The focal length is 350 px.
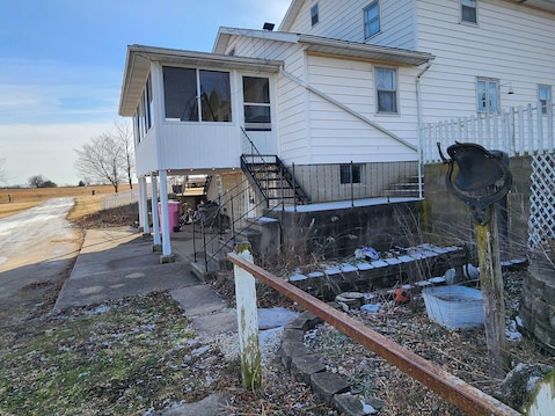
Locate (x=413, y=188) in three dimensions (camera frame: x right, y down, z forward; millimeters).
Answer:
(3508, -524, 8910)

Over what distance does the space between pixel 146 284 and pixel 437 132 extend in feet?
24.1

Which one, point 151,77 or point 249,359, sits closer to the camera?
point 249,359

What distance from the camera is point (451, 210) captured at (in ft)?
24.3

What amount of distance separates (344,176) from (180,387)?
6661 mm

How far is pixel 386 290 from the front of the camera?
5426 millimetres

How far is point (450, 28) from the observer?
9.64 m

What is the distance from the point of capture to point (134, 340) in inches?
172

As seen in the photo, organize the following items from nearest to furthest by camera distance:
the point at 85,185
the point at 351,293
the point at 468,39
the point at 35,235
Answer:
the point at 351,293
the point at 468,39
the point at 35,235
the point at 85,185

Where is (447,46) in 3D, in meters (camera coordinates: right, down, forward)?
(4.92, -4.66, 9.68)

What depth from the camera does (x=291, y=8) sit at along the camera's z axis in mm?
13208

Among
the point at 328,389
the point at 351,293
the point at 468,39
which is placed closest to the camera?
the point at 328,389

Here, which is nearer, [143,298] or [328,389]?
[328,389]

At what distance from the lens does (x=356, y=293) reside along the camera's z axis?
5.33 meters

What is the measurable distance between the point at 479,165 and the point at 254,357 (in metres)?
2.20

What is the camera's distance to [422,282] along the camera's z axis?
16.1 feet

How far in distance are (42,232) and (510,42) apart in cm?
2102

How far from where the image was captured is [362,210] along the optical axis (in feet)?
24.0

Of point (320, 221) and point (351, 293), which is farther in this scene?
point (320, 221)

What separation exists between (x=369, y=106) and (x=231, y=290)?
5.86 m

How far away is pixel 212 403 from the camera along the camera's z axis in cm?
289

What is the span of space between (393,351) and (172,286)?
5931mm

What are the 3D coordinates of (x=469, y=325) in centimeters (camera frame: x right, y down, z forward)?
(195, 118, 357)
